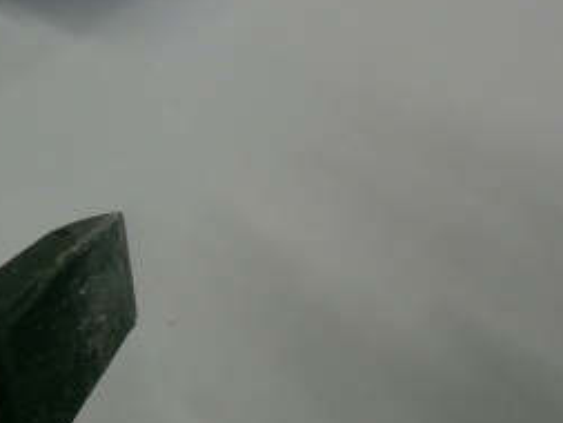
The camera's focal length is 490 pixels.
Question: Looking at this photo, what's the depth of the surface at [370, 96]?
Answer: 16.4 centimetres

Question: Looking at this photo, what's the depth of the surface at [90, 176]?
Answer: 16.5 centimetres

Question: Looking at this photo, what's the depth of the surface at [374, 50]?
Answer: 17.6 centimetres

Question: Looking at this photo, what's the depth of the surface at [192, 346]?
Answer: 12.9 centimetres

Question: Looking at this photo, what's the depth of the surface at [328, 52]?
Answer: 17.9 centimetres

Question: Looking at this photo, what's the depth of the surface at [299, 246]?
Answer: 13.9 centimetres

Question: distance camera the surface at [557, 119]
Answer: 14.7 centimetres

